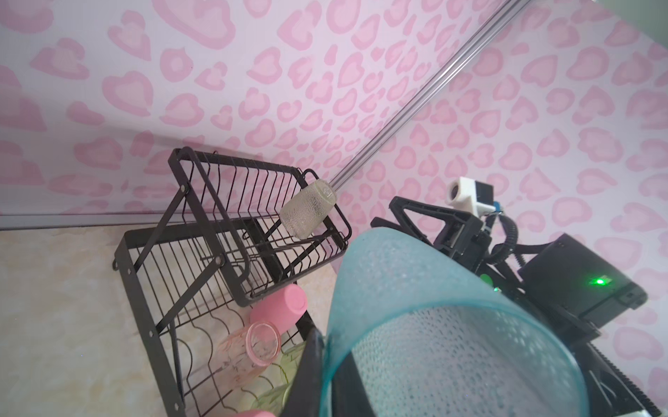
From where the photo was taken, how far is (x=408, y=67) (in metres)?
0.62

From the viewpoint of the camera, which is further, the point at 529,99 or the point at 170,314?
the point at 529,99

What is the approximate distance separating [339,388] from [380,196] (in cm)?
78.2

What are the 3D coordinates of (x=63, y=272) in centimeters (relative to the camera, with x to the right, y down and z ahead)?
(-40.1, 8.8, 33.1)

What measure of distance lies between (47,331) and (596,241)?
3.377ft

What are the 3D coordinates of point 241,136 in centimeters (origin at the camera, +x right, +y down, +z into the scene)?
(-19.4, -14.0, 48.3)

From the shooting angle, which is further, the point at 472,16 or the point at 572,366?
the point at 472,16

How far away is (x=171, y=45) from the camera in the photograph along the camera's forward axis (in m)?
0.30

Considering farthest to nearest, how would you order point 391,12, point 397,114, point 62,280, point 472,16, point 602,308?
1. point 397,114
2. point 472,16
3. point 391,12
4. point 62,280
5. point 602,308

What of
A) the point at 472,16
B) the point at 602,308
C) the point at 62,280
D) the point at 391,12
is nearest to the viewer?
the point at 602,308

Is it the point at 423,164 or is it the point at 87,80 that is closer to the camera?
the point at 87,80

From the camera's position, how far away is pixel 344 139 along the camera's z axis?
2.328 feet

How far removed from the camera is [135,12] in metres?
0.26

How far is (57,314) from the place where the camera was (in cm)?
30.4

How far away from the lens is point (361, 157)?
0.82 meters

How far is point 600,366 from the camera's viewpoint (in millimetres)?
235

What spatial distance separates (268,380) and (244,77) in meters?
0.51

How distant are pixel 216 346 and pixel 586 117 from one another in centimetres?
92.9

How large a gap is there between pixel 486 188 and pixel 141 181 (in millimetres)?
569

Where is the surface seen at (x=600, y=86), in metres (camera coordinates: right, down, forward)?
(0.615, -0.264, 0.572)

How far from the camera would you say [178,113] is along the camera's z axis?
0.37 meters

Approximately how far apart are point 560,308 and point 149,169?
0.60m

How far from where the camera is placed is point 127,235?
35.7 centimetres
